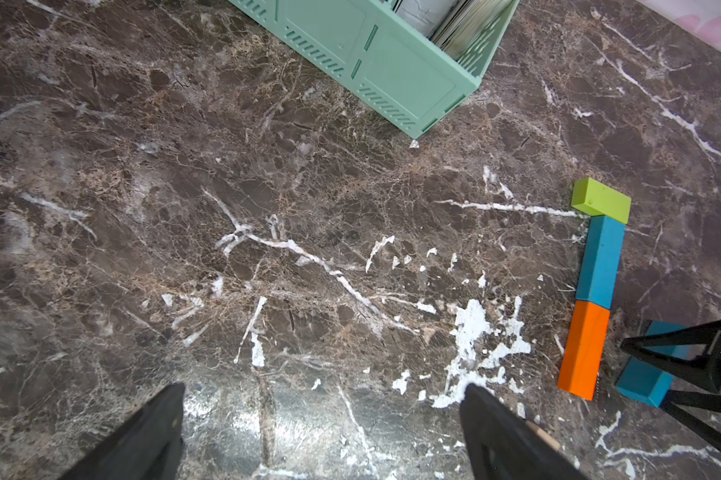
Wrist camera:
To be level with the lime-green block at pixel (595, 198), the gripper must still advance 23.3cm.
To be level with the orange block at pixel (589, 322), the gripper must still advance 16.6cm.
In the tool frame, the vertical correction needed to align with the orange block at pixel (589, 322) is 11.7cm down.
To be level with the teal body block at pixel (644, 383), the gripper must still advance 12.6cm.
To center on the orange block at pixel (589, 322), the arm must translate right.
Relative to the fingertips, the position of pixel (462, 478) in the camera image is lower.
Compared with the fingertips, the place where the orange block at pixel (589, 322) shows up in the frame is higher.
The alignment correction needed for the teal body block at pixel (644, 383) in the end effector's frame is 30.8cm right and 15.2cm down.
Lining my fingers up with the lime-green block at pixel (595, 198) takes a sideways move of 29.3cm right.
